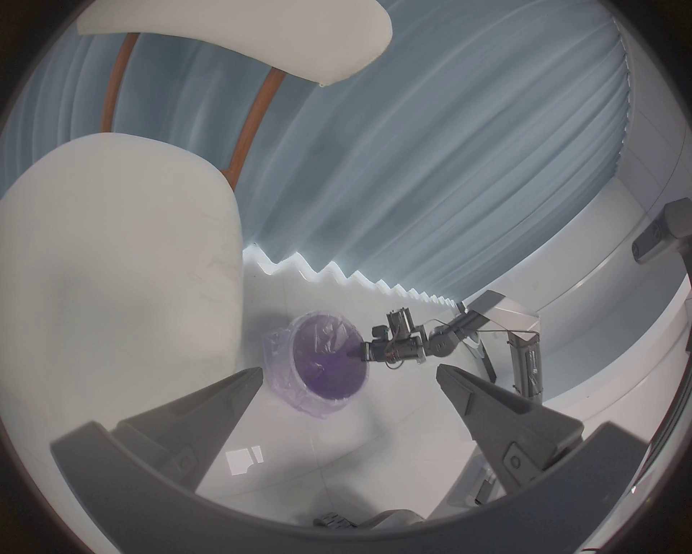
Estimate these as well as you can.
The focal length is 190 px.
Input: From where this photo was taken, how far away is the surface at [175, 319]? No need to be exact.
Output: Along the camera's viewing axis, the surface at [175, 319] is 11 centimeters out.
Input: From where this photo was taken, how far away is the surface at [454, 302]? No need to be exact.
Output: Looking through the camera, the surface at [454, 302] is about 207 centimeters away.
Input: Determine whether the surface at [304, 299] or the surface at [279, 127] is closer to the camera.
Output: Of the surface at [304, 299] and the surface at [279, 127], the shallower in depth is the surface at [279, 127].
Input: How far from the surface at [276, 251] is the surface at [454, 302]? No need to be exact.
Output: Measured in 3D, the distance from the surface at [454, 302] to the surface at [276, 251] is 213 centimeters.
Input: Determine the distance from the surface at [279, 127] to the surface at [304, 299]. No need to be exact.
Output: The actual distance between the surface at [279, 127] and the surface at [304, 299] is close to 63 centimeters.
Input: What distance separates the surface at [336, 126] from the camera? No need to be exact.
Output: The z-distance from the camera to the surface at [336, 126] is 42 centimeters.
